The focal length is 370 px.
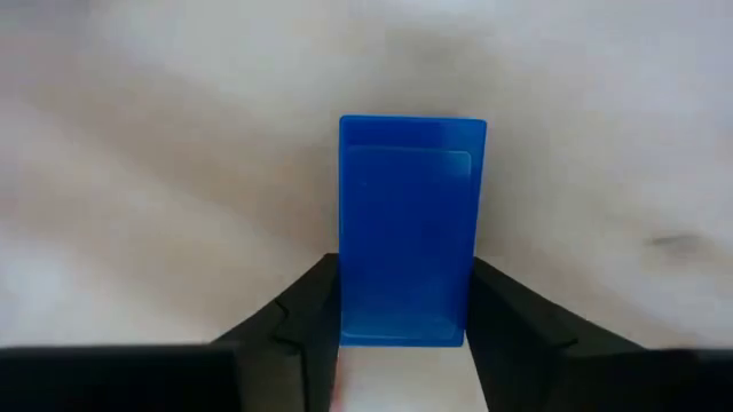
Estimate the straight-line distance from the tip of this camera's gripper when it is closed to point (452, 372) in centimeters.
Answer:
4.9

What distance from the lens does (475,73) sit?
0.319 ft

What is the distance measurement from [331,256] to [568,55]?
0.081 metres

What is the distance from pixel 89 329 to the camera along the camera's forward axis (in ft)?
0.495

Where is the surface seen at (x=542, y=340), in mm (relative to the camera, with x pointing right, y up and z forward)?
(29, -22, 62)

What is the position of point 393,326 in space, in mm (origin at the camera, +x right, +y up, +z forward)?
(7, -31, 99)

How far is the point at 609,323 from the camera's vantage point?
11.5 cm

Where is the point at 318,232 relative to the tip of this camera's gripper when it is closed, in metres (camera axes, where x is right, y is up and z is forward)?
(-0.026, 0.011, 0.011)

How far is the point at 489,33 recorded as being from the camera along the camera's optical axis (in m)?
0.094

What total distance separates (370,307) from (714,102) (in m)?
0.100

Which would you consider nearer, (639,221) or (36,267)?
(639,221)

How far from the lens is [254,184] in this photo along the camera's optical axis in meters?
0.118

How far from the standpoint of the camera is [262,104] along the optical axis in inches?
4.27

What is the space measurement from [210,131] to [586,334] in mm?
110

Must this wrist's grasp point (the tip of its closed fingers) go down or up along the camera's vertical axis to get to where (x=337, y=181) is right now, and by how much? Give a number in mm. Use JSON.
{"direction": "up", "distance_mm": 27}

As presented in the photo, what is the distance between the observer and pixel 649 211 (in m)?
0.102

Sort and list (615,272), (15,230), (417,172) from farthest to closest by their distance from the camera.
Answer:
(15,230), (615,272), (417,172)

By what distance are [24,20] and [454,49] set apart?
12.7 centimetres

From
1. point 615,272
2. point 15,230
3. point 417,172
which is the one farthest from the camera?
point 15,230

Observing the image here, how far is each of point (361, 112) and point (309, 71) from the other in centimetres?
1.8

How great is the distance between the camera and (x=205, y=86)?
0.109m

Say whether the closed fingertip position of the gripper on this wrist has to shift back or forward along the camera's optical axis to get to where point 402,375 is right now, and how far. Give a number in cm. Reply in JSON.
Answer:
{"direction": "forward", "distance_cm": 2.5}

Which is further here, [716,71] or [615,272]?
[615,272]

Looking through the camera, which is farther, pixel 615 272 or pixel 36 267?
pixel 36 267

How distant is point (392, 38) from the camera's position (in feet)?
0.319

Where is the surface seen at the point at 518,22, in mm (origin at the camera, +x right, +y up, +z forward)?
(38, 46, 92)
